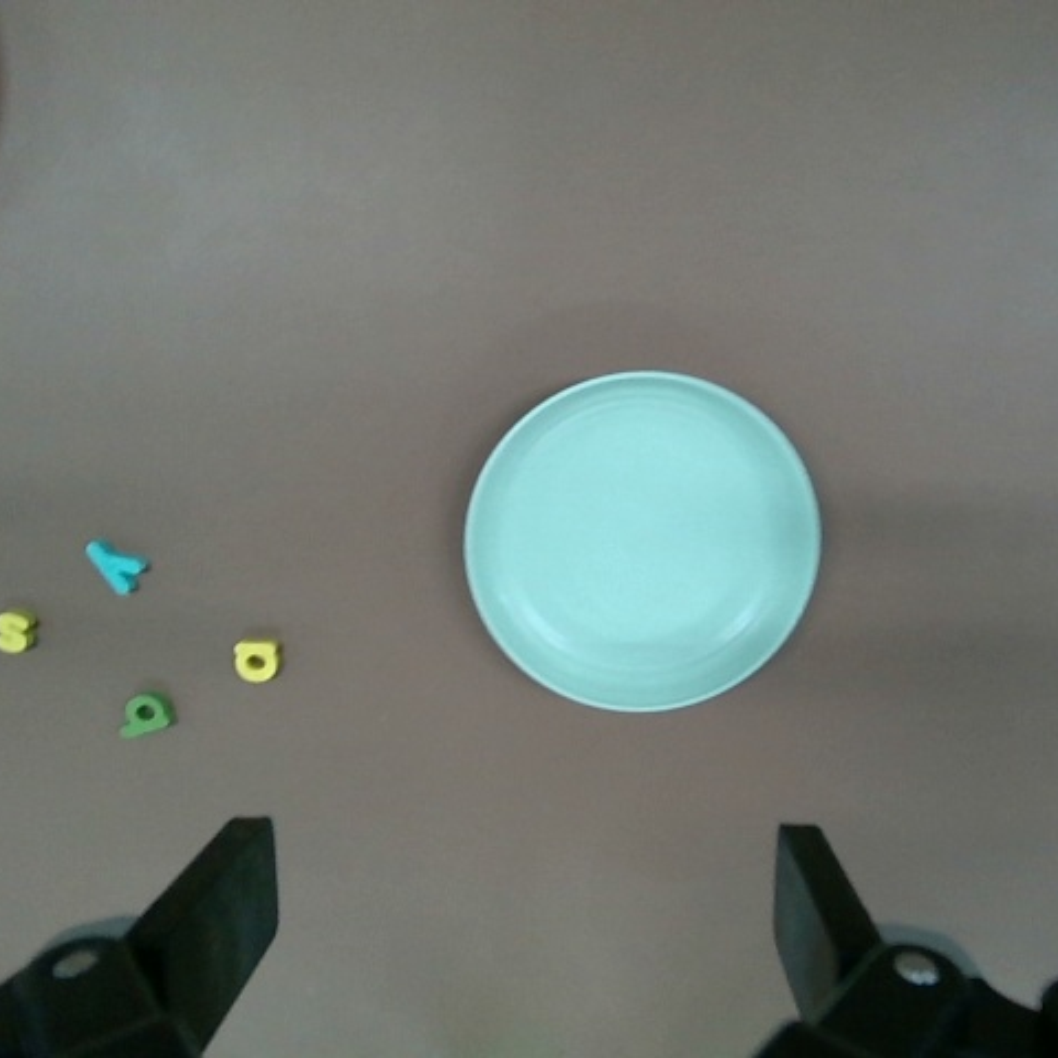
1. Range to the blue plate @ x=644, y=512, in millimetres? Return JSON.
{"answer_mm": 495}
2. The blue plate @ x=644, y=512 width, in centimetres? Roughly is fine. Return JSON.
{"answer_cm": 20}
